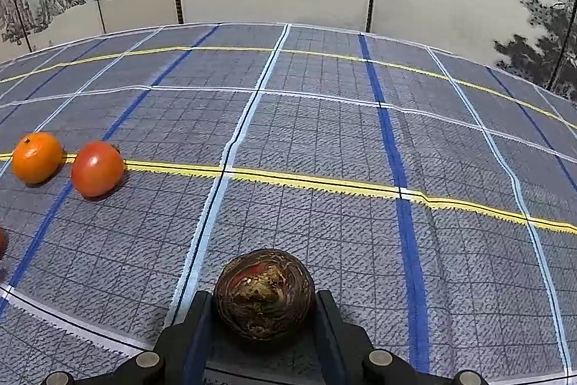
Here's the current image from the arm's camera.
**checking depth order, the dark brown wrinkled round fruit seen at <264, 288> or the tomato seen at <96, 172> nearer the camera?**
dark brown wrinkled round fruit

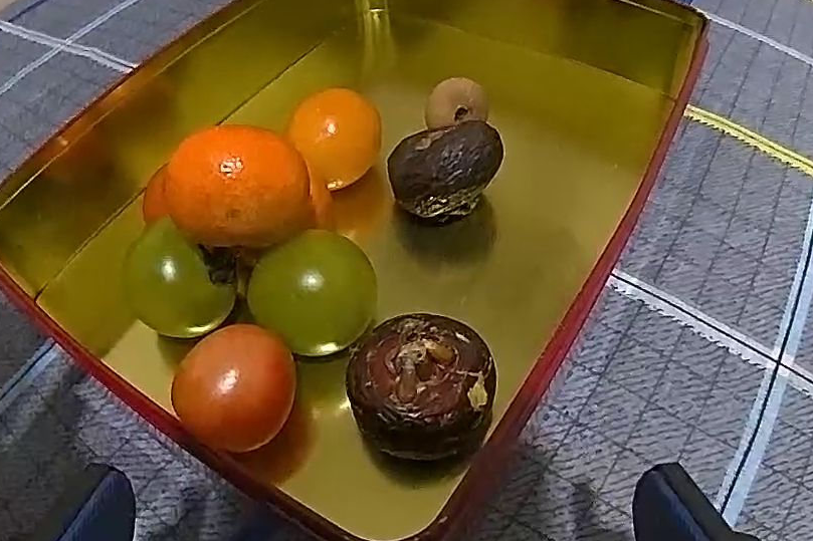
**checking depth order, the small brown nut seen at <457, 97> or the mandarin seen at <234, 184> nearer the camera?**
mandarin

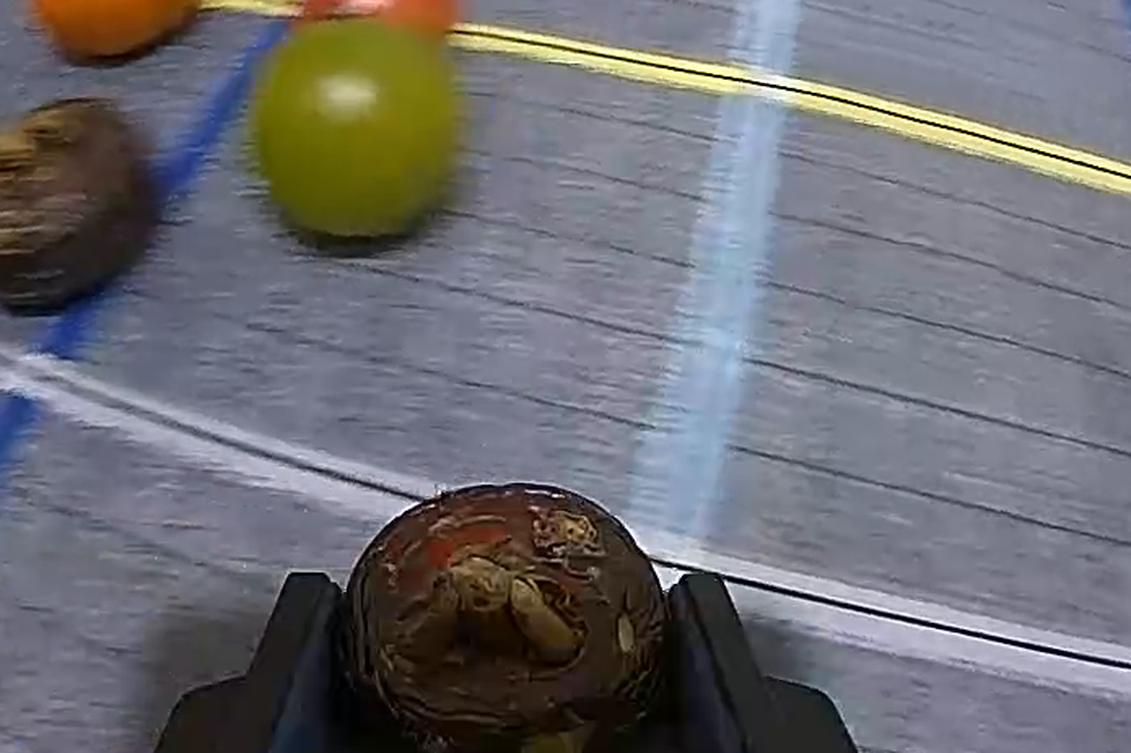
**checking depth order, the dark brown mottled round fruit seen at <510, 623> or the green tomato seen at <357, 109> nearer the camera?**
dark brown mottled round fruit

